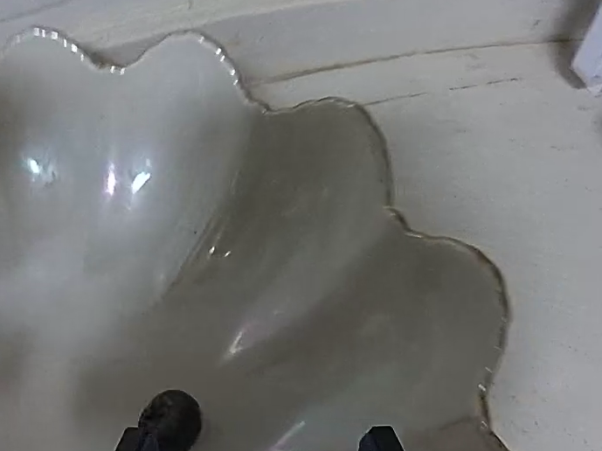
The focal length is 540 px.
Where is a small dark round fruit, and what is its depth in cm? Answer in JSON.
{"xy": [174, 413], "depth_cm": 16.1}
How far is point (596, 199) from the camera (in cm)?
23.0
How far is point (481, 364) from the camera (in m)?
0.124
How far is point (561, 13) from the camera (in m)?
0.264
